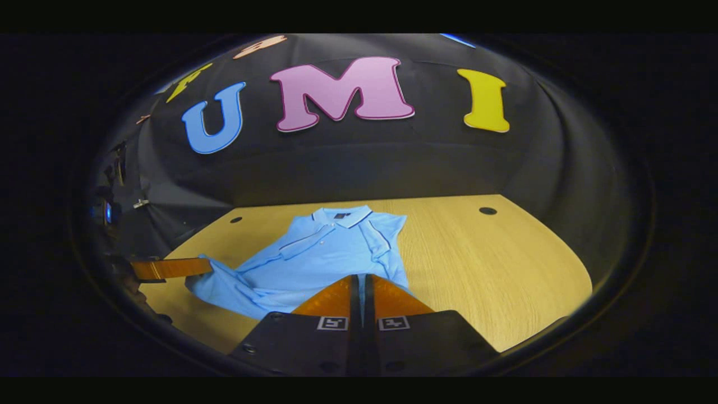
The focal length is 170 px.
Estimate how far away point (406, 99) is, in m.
0.34
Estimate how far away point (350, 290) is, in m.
0.11
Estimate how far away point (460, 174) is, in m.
0.51
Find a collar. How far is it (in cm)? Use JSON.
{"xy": [322, 216], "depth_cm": 52.1}
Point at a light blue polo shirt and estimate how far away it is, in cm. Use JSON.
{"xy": [337, 243], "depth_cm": 39.9}
